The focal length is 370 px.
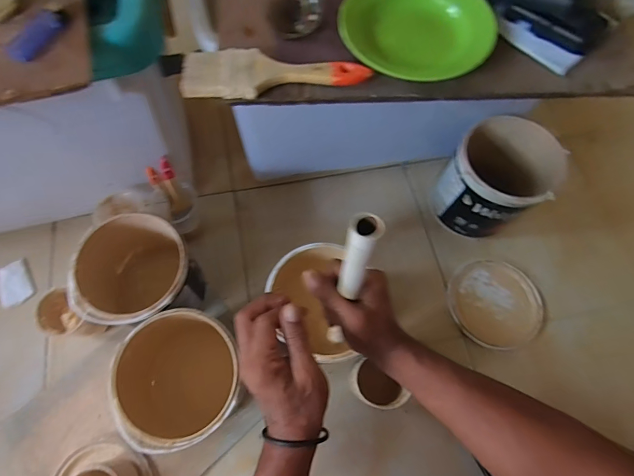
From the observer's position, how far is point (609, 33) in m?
0.460

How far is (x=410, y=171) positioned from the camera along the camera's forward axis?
0.889 metres

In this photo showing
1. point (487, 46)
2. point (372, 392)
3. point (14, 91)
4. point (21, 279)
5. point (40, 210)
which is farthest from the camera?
point (40, 210)

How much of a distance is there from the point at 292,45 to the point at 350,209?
422 millimetres

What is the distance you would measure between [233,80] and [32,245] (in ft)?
2.160

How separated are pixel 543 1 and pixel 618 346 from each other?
684mm

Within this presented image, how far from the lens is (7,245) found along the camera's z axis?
746 millimetres

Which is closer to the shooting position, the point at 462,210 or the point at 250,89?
the point at 250,89

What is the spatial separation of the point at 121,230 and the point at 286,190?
1.213 ft

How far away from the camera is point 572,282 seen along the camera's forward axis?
841 mm

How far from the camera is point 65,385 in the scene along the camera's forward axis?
0.653 m

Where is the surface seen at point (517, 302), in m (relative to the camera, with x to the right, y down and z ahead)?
(0.392, 0.127, 0.772)

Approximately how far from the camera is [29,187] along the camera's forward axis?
0.820 metres

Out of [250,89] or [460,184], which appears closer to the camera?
[250,89]

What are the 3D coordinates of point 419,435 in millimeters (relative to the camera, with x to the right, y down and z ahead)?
(184, 362, 692)

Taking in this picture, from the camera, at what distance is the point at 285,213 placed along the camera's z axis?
82.6 centimetres

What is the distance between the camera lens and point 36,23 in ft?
1.276

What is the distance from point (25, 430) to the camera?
626 mm

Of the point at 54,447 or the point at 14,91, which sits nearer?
the point at 14,91

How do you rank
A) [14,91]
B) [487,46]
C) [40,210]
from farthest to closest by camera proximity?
[40,210] → [487,46] → [14,91]

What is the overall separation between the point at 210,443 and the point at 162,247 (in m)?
0.382

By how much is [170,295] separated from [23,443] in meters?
0.417

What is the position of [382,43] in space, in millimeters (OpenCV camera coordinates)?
(76, -231, 454)
